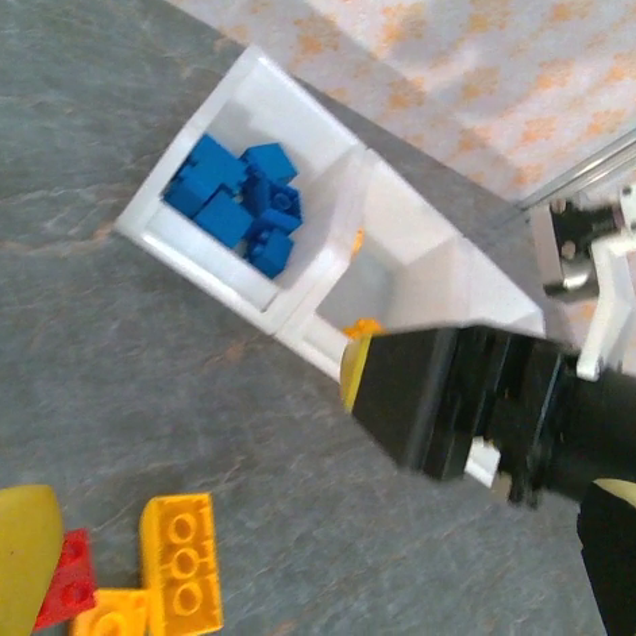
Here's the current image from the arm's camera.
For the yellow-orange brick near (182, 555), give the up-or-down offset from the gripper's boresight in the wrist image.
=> 15.1 cm down
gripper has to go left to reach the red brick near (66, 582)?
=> yes
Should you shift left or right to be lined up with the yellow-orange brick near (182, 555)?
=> left
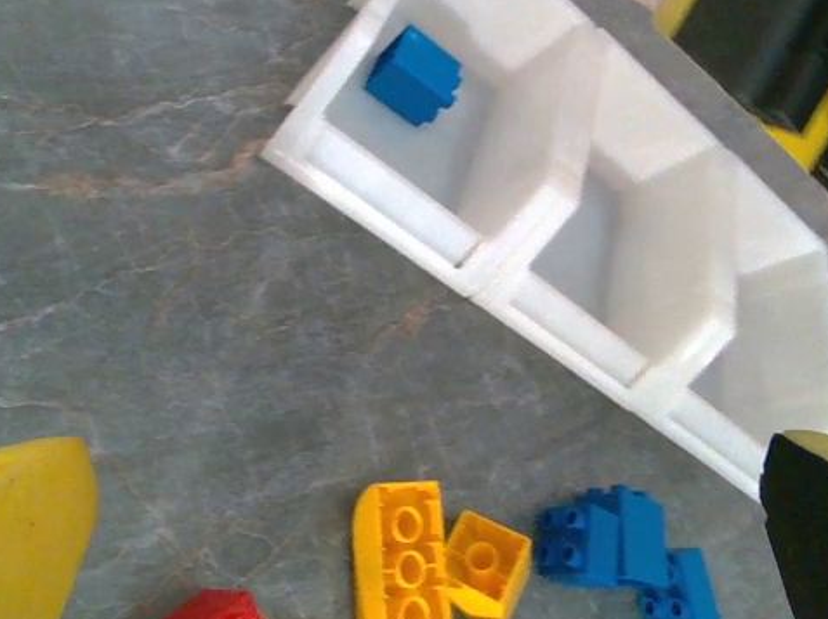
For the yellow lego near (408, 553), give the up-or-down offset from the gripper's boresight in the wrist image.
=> 16.3 cm down
